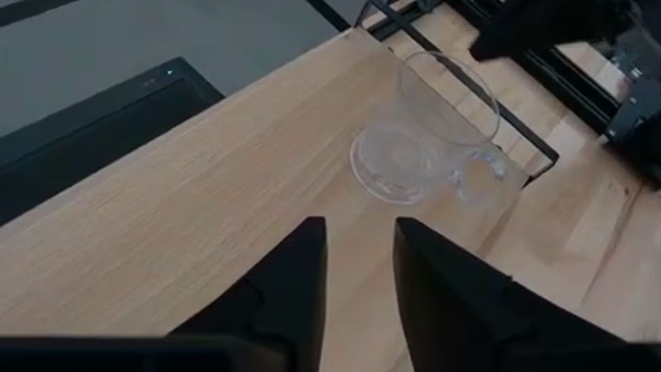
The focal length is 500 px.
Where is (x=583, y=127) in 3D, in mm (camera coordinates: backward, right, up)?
(-728, 368, 86)

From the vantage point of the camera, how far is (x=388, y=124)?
1.304 ft

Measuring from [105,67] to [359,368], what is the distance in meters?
1.541

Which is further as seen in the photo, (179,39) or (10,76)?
(179,39)

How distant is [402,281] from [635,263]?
0.644 meters

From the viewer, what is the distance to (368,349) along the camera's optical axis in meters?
0.301

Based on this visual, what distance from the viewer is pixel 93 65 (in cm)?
154.7

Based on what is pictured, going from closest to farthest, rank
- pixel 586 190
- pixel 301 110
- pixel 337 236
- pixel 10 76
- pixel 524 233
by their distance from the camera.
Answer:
pixel 337 236 < pixel 301 110 < pixel 524 233 < pixel 586 190 < pixel 10 76

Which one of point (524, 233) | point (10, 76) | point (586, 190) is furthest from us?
point (10, 76)

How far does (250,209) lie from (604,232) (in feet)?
1.664

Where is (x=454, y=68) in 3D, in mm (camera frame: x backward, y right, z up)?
(-412, 103, 98)

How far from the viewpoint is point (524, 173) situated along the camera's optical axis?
0.418m

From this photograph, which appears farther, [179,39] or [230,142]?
[179,39]

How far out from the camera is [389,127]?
0.396 m

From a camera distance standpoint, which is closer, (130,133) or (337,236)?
(337,236)

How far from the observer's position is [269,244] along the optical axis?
31.4 cm

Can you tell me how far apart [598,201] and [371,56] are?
41.3 centimetres

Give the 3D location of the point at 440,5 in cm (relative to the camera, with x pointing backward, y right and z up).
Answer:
(-74.7, 16.8, 27.5)

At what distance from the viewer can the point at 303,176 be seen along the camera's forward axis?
34.6 cm

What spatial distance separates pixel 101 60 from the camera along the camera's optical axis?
61.64 inches

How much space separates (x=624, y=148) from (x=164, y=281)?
68.3cm

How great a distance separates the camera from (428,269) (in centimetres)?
8.3

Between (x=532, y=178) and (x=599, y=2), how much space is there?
0.598ft
